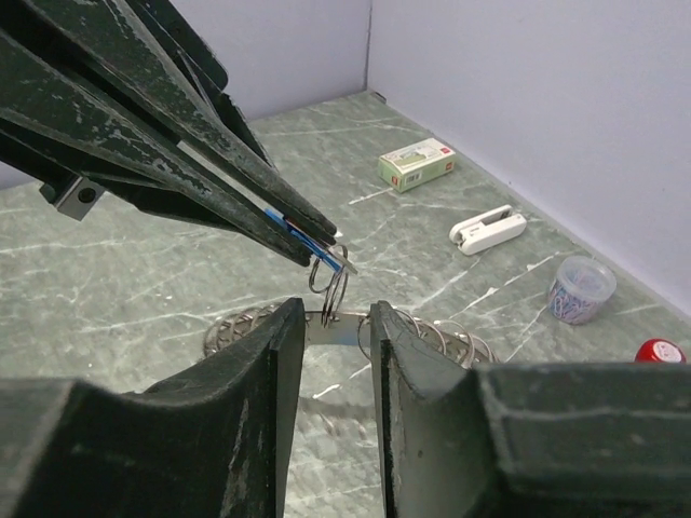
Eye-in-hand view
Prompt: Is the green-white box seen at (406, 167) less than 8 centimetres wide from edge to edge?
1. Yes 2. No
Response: 1

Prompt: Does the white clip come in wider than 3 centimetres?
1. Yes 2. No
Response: 1

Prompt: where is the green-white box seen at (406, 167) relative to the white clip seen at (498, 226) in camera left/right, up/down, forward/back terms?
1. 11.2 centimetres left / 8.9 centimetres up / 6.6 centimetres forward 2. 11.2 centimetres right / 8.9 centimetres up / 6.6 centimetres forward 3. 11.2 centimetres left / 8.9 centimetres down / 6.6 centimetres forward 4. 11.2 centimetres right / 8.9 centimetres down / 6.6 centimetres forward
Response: 1

